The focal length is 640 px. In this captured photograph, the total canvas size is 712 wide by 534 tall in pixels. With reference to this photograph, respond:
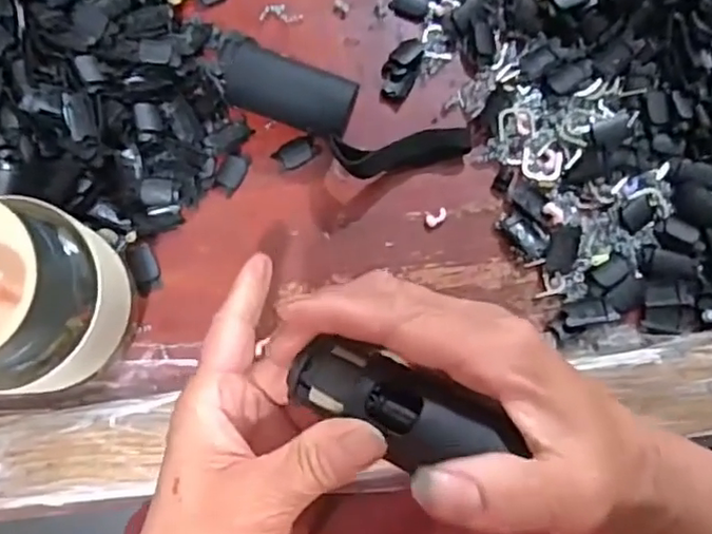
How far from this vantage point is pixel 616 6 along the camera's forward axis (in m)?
0.330

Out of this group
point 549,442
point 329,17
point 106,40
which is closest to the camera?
point 549,442

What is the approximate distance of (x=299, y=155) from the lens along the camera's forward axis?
329 mm

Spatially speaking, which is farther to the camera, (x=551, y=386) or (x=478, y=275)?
(x=478, y=275)

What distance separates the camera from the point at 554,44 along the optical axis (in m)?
0.337

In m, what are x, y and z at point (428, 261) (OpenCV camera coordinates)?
(0.036, -0.003, 0.327)

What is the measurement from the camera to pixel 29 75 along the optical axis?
0.293 m

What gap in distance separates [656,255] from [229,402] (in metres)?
0.219

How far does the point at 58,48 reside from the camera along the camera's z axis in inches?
11.67

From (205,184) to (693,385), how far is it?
0.828ft

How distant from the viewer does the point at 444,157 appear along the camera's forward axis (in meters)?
0.333

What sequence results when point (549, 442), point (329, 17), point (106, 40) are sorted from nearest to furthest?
1. point (549, 442)
2. point (106, 40)
3. point (329, 17)

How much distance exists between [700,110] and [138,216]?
0.924 ft

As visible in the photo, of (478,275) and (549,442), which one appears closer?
(549,442)

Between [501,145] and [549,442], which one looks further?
[501,145]

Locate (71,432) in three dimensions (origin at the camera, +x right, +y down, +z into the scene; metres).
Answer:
(-0.130, 0.075, 0.285)

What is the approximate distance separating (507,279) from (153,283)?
177 mm

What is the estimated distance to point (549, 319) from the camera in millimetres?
323

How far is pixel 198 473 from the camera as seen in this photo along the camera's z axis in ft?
0.691

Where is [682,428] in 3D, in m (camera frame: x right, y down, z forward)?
(0.149, 0.074, 0.303)

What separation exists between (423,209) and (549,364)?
0.139 meters

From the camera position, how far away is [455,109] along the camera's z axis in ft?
1.120

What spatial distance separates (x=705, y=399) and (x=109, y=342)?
269 millimetres
